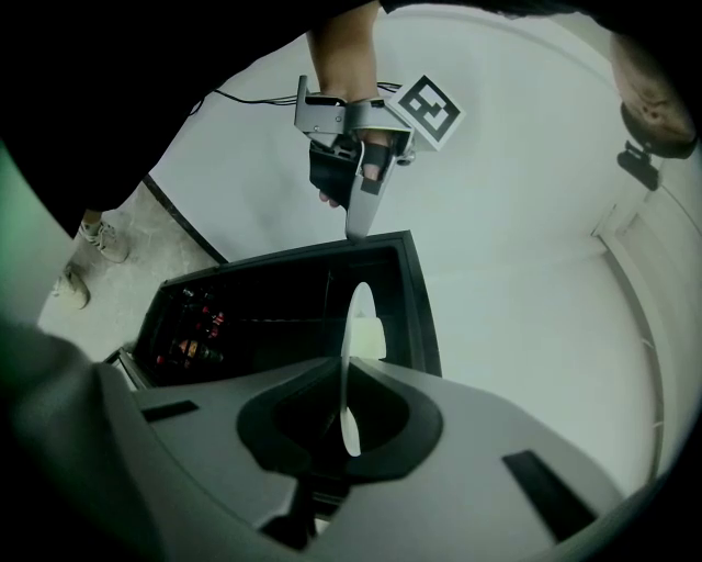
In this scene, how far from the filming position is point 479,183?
1.604 ft

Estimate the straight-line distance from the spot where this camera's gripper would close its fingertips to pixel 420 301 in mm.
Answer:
155

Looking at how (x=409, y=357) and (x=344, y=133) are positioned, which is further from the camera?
(x=409, y=357)

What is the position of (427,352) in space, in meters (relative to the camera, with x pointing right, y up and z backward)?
(0.092, -0.090, -0.180)

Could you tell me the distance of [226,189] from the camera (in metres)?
0.52

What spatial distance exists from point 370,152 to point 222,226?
84.1 cm

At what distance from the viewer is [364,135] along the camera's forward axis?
14.4cm

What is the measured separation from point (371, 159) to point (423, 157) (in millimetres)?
474

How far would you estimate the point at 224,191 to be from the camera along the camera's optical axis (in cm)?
52.7

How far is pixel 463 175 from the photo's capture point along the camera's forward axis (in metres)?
0.48

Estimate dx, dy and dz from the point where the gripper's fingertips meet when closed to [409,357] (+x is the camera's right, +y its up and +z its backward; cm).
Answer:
(8.0, -4.6, -8.3)

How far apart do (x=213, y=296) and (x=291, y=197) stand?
461 millimetres

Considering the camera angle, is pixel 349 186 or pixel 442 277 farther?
pixel 442 277

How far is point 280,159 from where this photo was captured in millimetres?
465

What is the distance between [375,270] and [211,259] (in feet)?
3.33

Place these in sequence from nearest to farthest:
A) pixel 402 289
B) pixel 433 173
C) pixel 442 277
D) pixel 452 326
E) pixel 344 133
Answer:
pixel 344 133
pixel 402 289
pixel 433 173
pixel 452 326
pixel 442 277

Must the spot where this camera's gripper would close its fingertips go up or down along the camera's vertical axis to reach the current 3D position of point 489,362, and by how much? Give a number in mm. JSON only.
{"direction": "down", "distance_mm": 265}

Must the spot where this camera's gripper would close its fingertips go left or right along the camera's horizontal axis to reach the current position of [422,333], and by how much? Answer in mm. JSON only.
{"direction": "right", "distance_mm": 98}

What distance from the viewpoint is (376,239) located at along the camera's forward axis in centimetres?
30.6

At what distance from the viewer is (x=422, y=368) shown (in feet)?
0.56

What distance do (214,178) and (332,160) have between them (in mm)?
640

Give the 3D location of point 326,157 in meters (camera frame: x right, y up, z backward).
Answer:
(-0.030, 0.147, -0.174)

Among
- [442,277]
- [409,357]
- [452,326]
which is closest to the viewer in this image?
[409,357]

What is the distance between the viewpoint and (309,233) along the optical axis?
2.340 feet

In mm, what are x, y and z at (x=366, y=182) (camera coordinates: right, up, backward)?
(16, 94, -150)

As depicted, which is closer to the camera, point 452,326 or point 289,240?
point 452,326

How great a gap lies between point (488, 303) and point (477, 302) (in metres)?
0.05
